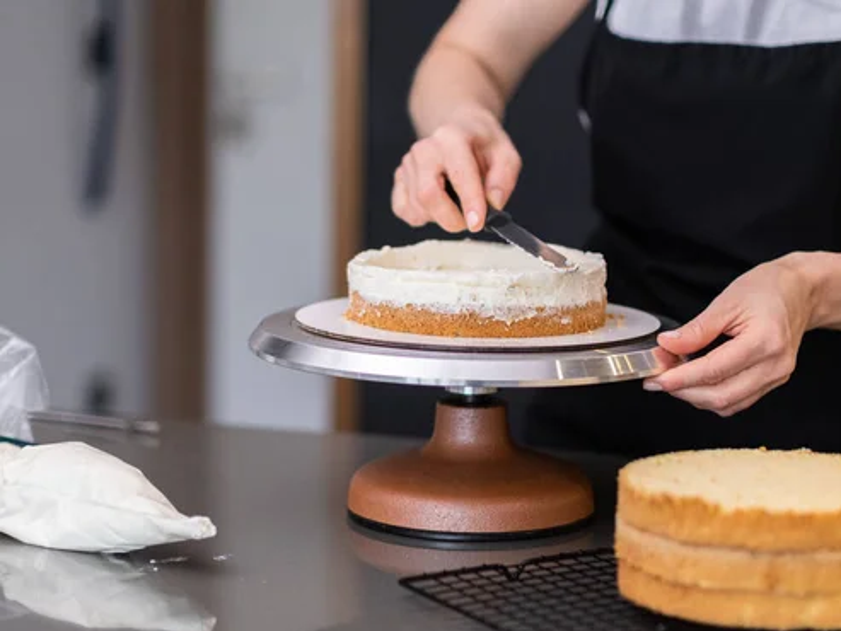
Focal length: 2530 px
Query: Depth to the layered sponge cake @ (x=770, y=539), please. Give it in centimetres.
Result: ~155.0 centimetres
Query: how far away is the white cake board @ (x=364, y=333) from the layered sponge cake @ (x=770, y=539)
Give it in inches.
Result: ~14.6 inches
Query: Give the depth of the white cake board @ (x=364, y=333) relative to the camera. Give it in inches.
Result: ~70.1 inches
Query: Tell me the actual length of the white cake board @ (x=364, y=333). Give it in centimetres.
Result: ~26.2 centimetres
